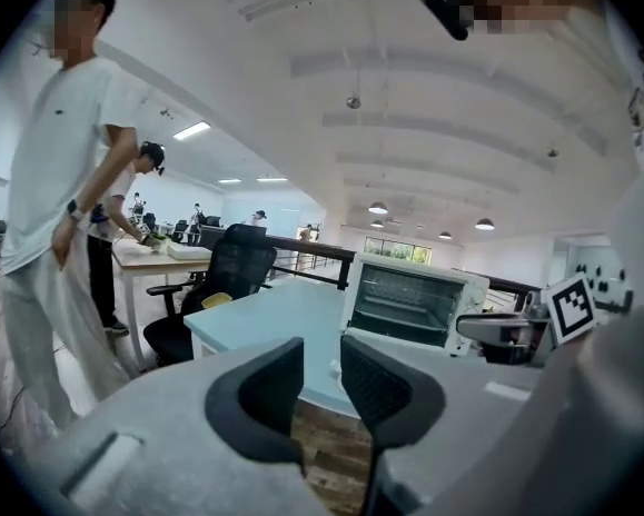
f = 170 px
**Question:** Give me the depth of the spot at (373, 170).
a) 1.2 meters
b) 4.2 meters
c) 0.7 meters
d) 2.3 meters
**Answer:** b)

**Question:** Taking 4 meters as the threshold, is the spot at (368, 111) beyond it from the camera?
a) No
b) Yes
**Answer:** a)

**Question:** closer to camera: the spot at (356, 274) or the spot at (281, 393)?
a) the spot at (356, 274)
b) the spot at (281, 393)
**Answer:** b)

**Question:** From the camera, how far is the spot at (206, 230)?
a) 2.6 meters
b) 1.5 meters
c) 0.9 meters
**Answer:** b)

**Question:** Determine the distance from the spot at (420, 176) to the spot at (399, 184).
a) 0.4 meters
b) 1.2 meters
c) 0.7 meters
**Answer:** c)

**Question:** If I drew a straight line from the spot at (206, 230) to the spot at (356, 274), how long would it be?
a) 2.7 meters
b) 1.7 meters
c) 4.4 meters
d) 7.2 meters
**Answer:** b)

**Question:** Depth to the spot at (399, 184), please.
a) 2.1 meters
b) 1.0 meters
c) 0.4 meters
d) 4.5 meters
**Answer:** d)

